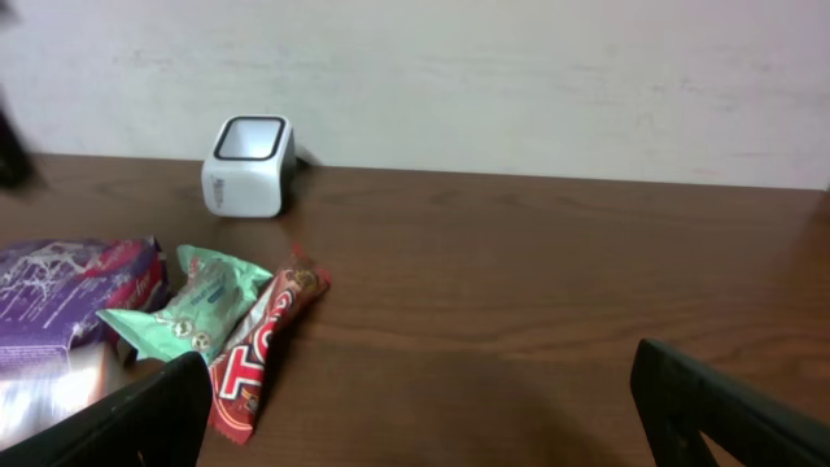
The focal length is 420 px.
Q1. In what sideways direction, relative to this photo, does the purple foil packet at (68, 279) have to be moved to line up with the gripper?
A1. right

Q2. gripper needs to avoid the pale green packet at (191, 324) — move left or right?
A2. right

